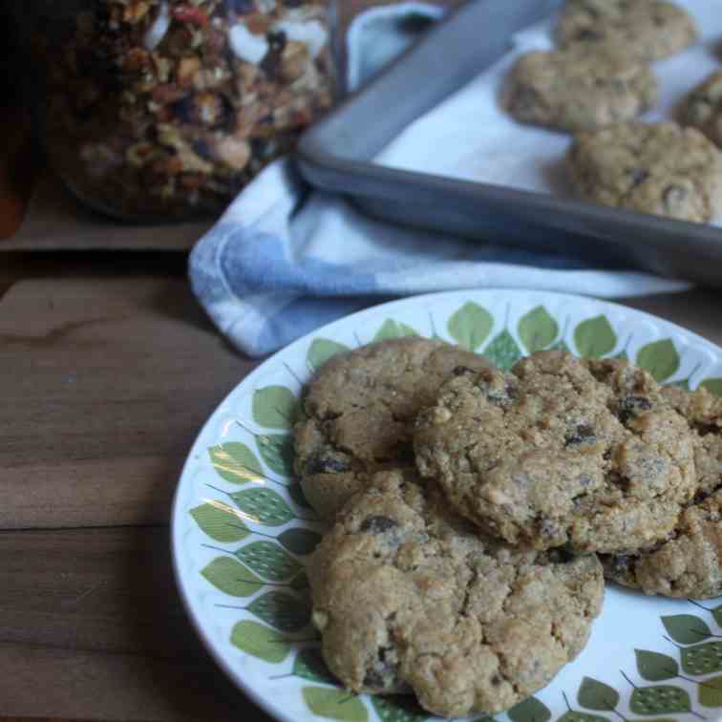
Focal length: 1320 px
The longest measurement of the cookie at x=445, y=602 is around 3 in.
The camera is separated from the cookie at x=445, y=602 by 14 in.
